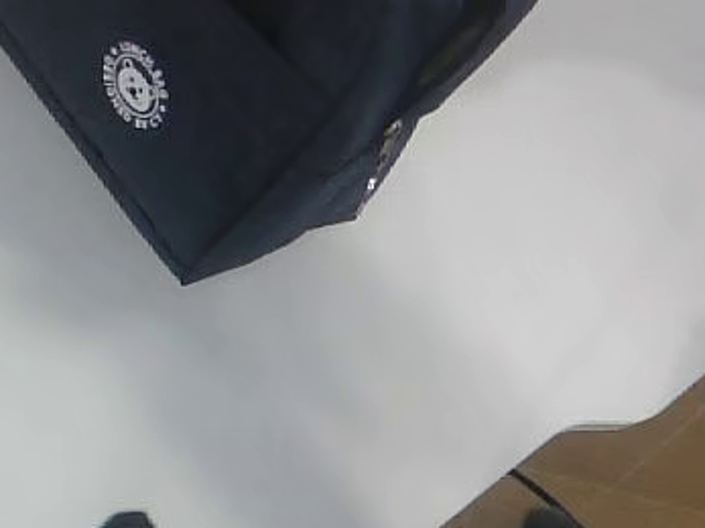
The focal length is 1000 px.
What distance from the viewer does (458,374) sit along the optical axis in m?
0.506

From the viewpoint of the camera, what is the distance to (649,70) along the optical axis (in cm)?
64.1

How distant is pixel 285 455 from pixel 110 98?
0.586 ft

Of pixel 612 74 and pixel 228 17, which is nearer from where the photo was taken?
pixel 228 17

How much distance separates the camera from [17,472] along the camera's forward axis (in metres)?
0.410

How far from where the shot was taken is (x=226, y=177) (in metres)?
0.425

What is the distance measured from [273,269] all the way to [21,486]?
157 millimetres

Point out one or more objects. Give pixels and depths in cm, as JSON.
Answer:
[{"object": "round white logo", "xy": [139, 86], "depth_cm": 42.9}]

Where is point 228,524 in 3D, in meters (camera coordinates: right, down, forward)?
(-0.054, 0.115, 0.432)

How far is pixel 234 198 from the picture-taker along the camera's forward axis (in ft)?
1.408

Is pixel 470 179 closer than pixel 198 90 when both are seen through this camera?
No

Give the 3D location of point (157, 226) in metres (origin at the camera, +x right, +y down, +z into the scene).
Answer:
(-0.091, -0.017, 0.463)

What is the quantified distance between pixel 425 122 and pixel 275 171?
170mm

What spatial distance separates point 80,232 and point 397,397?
17.1cm

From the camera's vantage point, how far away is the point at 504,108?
0.587 m

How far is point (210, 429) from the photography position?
1.466 ft

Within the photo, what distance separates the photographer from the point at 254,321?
476 mm
